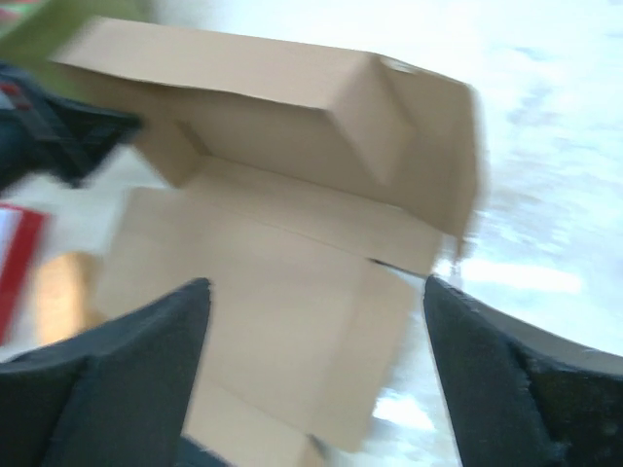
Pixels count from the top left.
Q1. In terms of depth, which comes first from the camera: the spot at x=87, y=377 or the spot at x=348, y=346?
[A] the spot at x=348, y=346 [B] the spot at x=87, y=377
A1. B

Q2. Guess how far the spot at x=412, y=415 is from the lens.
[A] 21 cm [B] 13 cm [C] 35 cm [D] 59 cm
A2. C

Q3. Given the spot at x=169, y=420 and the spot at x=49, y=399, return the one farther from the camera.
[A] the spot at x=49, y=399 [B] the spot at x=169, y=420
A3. B

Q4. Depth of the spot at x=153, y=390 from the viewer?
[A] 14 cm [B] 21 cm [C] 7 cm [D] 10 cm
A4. D

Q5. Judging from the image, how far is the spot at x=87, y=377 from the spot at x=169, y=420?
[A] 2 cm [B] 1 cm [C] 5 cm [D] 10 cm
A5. C

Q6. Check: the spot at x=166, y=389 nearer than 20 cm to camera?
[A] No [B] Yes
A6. B

